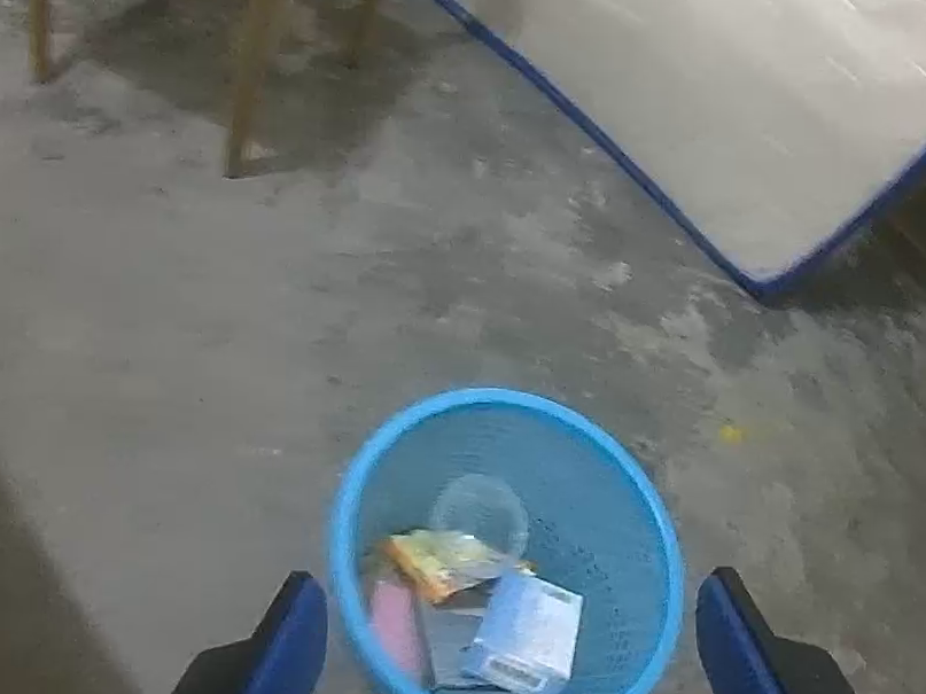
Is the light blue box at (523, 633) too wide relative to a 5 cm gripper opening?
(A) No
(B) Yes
B
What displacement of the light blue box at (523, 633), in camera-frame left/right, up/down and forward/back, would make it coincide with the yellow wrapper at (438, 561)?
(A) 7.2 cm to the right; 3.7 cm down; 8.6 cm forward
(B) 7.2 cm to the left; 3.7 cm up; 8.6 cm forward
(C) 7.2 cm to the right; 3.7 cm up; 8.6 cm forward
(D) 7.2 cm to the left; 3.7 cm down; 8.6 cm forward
B
